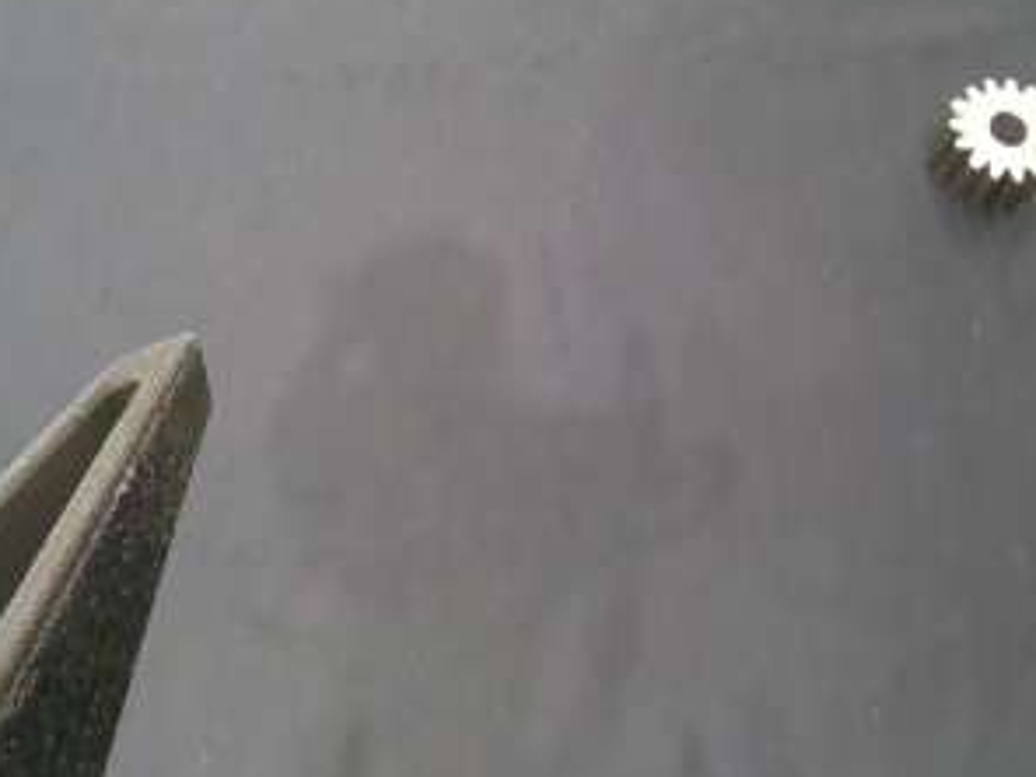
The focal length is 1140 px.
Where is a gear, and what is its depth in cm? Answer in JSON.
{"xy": [999, 148], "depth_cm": 40.5}
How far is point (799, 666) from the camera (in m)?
0.37
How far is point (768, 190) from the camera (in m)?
0.42
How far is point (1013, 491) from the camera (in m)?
0.39
